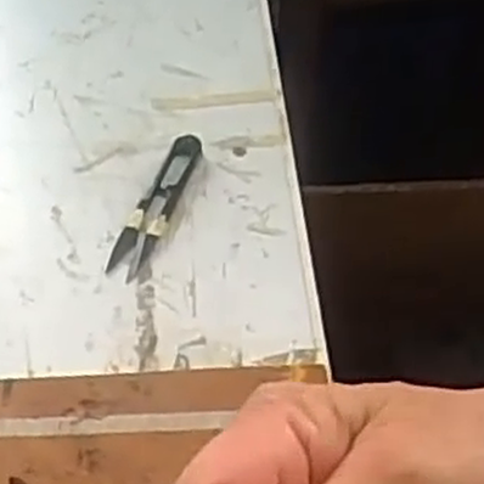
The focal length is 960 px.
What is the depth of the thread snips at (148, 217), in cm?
54.7
